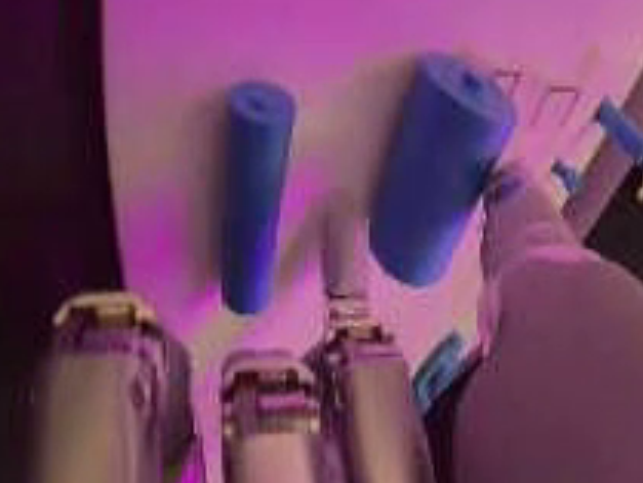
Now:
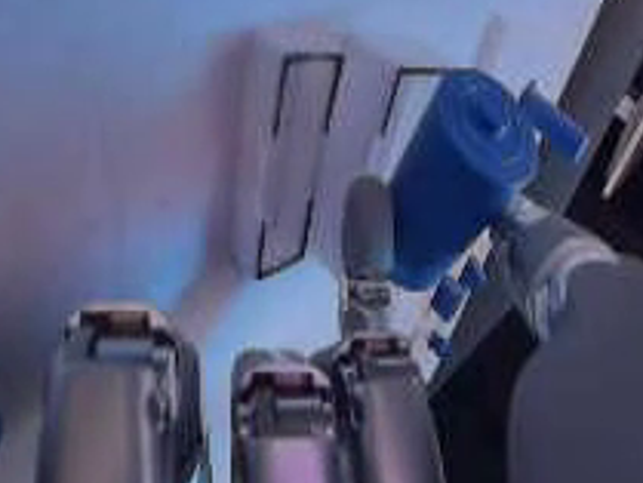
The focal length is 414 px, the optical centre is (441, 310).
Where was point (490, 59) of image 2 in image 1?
[584, 76]
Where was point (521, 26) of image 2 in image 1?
[607, 51]
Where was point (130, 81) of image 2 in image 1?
[401, 66]
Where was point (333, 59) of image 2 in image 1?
[514, 76]
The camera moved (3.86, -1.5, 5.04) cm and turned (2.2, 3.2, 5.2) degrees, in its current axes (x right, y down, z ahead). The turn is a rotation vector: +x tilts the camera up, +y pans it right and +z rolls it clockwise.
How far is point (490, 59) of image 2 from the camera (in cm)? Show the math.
Match in image 1: (584, 76)
Lens distortion: too large to triangulate
Estimated depth ≈ 17.6 cm
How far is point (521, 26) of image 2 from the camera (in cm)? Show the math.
Match in image 1: (607, 51)
Lens distortion: too large to triangulate
Estimated depth ≈ 18.1 cm
